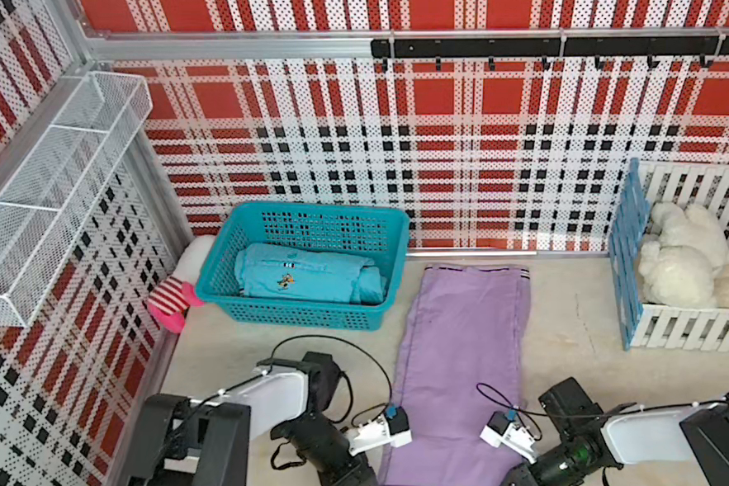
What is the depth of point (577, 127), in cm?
106.8
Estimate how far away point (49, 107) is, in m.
0.827
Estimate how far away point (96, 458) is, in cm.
96.8
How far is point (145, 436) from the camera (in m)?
0.520
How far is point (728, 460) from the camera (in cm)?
52.8
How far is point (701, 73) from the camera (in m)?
0.986
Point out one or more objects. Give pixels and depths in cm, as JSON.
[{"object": "blue white slatted crate", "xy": [703, 254], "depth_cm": 104.0}, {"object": "black hook rail", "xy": [707, 49], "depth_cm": 90.2}, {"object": "white fluffy plush toy", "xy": [679, 268], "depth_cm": 98.1}, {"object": "folded teal garment", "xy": [260, 271], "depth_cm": 110.6}, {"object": "teal plastic basket", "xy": [267, 268], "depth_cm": 110.2}]
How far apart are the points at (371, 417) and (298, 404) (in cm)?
15.7
